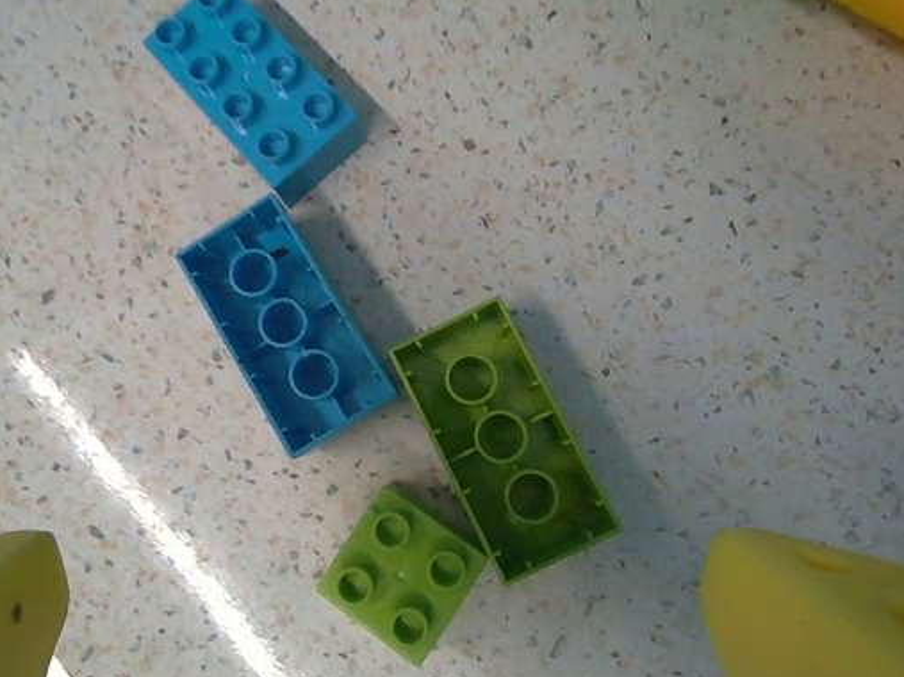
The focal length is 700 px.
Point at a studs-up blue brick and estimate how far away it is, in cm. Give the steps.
Position in the image: (257, 86)
Opposite edges: (185, 6), (333, 167)
Span in the image = sqrt((333 - 185)^2 + (167 - 6)^2) = 219 px
Physical span ≈ 6.6 cm
Depth = focal length * physical span / span in the image = 700 * 6.6 / 219 = 21.1 cm
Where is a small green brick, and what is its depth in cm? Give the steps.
Position in the image: (402, 572)
Opposite edges: (350, 535), (455, 614)
Span in the image = sqrt((455 - 350)^2 + (614 - 535)^2) = 131 px
Physical span ≈ 3.2 cm
Depth = focal length * physical span / span in the image = 700 * 3.2 / 131 = 17.1 cm
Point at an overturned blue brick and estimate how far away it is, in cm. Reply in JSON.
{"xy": [284, 325], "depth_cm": 19.0}
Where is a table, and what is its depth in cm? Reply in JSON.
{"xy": [726, 228], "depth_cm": 19.5}
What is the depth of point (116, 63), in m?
0.227
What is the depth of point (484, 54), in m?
0.213
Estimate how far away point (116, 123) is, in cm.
22.3
